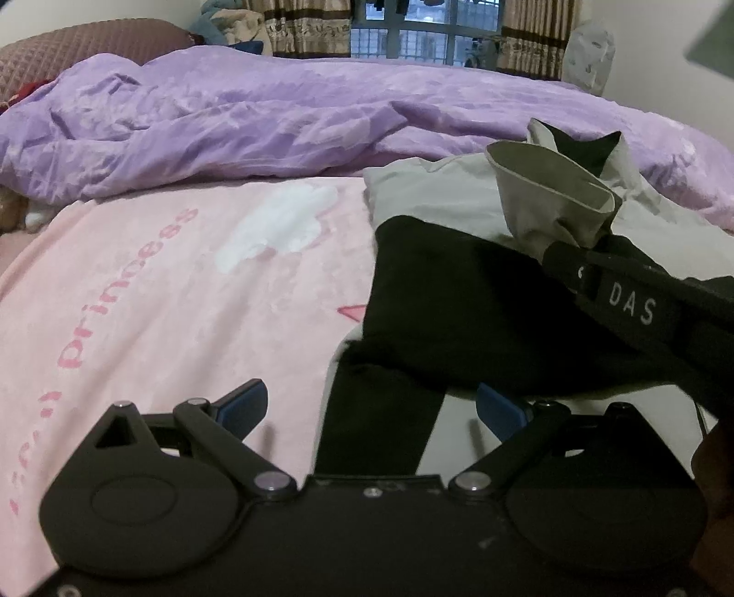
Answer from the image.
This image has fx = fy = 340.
The jacket at x=440, y=298 has a depth from the camera of 19.3 cm.
Looking through the camera, the spot at pixel x=95, y=419 is about 14.2 cm away.
Between the spot at pixel x=310, y=196 and the spot at pixel x=314, y=277, the one that lies farther from the camera is the spot at pixel x=310, y=196.
From the lens, the pink blanket at x=161, y=294 is about 22.3 cm away.
Of the spot at pixel x=578, y=400 and the spot at pixel x=636, y=105, the one sitting further away is the spot at pixel x=636, y=105.
